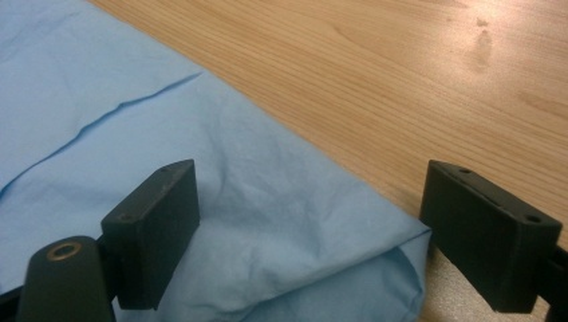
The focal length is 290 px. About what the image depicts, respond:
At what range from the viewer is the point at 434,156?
0.377 feet

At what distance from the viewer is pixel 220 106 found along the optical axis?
11.3 cm

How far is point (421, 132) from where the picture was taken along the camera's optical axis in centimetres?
12.1

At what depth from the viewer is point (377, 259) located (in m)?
0.084

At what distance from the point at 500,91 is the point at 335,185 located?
3.81 inches

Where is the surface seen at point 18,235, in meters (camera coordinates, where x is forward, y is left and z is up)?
(0.090, 0.083, -0.023)

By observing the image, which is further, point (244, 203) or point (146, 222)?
point (244, 203)

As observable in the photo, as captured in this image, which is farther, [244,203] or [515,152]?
[515,152]

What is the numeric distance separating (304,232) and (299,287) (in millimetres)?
15

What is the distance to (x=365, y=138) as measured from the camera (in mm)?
120

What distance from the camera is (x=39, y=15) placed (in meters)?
0.155

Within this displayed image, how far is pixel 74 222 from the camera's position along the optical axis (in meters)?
0.093

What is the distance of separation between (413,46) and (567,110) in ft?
0.229

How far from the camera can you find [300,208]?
0.090 metres

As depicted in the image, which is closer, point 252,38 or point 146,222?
point 146,222

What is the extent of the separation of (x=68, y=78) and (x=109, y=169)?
2.45 inches

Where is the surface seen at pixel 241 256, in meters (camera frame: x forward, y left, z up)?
(0.085, 0.012, -0.028)
